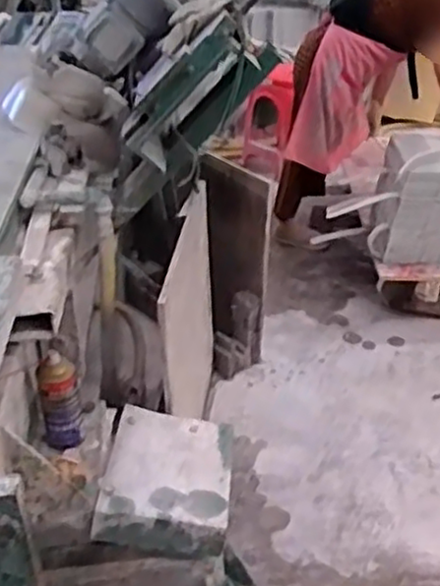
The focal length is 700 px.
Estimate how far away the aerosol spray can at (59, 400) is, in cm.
119.5
